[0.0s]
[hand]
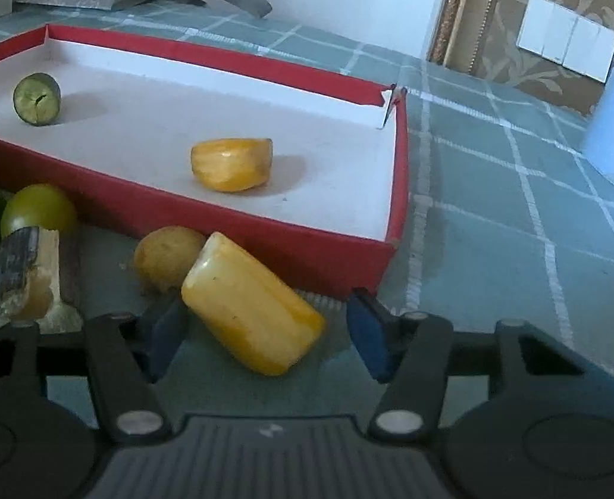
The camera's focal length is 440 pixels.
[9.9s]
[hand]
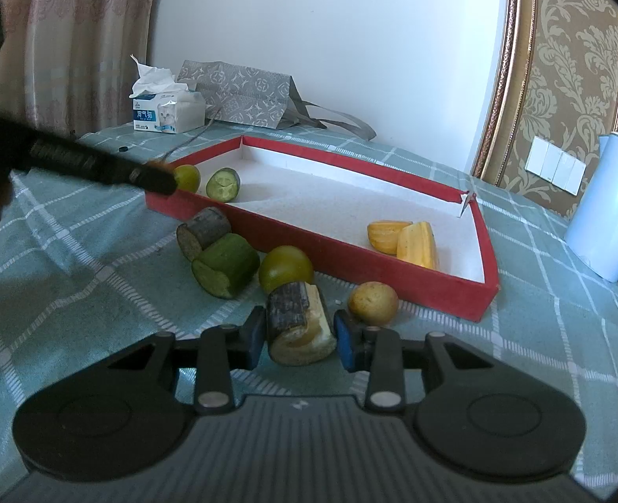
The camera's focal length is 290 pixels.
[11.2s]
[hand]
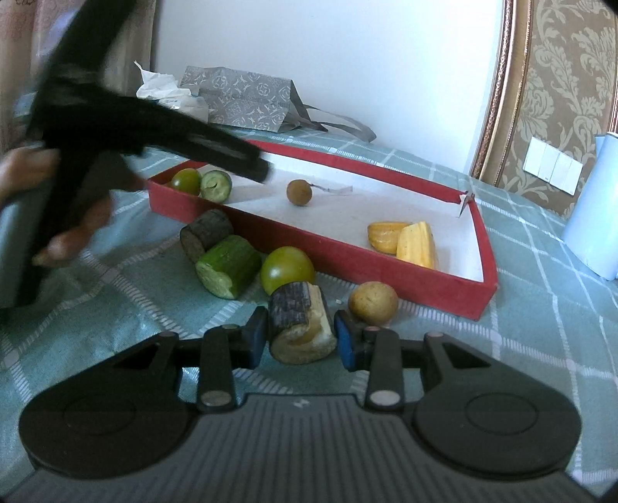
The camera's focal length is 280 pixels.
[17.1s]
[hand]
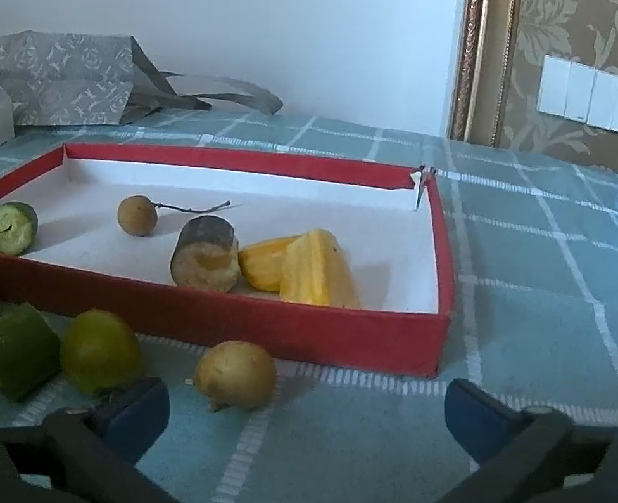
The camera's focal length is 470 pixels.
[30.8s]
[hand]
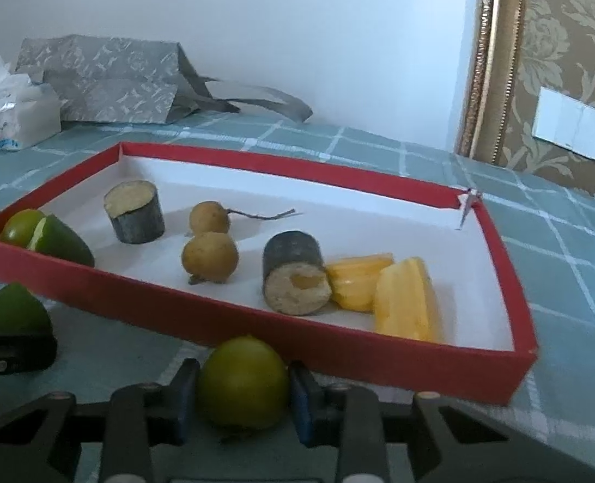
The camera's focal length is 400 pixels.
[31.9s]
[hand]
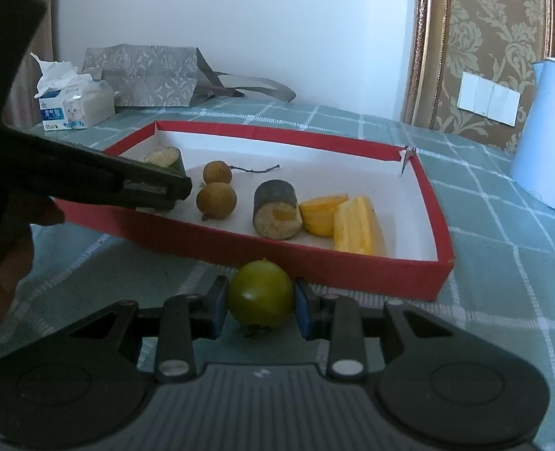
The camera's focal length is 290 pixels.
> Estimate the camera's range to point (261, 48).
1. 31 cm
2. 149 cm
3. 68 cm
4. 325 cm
3.
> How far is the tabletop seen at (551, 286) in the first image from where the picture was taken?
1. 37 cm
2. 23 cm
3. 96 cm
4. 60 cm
2.
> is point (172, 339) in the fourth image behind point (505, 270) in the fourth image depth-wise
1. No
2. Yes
1.
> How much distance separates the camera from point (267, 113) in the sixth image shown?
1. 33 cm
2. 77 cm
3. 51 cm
3.
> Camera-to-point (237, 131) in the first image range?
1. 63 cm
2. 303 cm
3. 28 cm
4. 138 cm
3.
